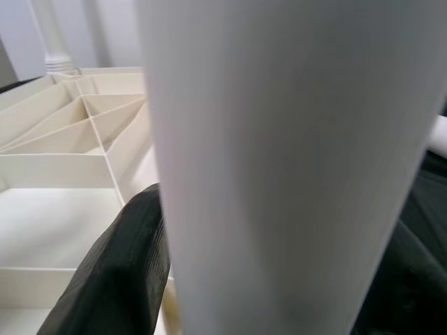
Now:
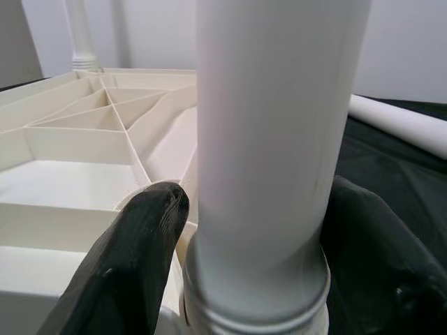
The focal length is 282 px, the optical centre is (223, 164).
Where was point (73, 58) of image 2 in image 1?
[46, 61]
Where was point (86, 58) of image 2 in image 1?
[60, 60]
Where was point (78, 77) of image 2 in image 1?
[54, 82]
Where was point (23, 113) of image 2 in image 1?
out of view
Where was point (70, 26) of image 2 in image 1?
[39, 25]
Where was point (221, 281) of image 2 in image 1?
out of view
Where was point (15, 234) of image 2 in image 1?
out of view
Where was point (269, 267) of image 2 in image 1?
out of view
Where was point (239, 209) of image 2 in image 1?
out of view
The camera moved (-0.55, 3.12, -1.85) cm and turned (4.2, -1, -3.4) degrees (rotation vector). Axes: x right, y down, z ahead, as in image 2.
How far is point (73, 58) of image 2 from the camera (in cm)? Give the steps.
In image 1: (46, 61)
Lens distortion: small
Without the rotation = (46, 61) rotated by (-4.2, 1, 3.4) degrees = (63, 75)
Disparity in y = 75 - 58 = 17 px
Pixels from centre = 75 - 164 = -89 px
Depth = (focal length * move down - pixels from centre * move ahead) / disparity = (282 * 3.12 - (-89) * (-1.85)) / 17 = (879.84 - 164.65) / 17 = 715.19 / 17 = 42.1 cm
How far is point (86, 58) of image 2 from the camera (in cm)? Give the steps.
In image 1: (60, 60)
Lens distortion: small
Without the rotation = (60, 60) rotated by (-4.2, 1, 3.4) degrees = (76, 75)
Disparity in y = 75 - 58 = 17 px
Pixels from centre = 75 - 164 = -89 px
Depth = (focal length * move down - pixels from centre * move ahead) / disparity = (282 * 3.12 - (-89) * (-1.85)) / 17 = (879.84 - 164.65) / 17 = 715.19 / 17 = 42.1 cm
